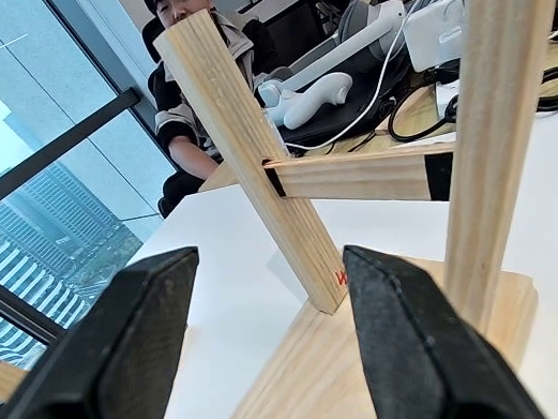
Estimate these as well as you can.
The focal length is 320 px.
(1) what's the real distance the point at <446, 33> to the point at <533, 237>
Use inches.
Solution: About 13.7 in.
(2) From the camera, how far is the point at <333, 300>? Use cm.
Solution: About 24.0 cm.
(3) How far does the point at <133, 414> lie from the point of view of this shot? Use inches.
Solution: About 2.4 in.
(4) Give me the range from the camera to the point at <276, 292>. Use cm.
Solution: About 32.3 cm.
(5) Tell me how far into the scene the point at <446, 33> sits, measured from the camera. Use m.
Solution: About 0.469 m.
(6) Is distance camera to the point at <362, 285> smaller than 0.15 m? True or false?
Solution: True.
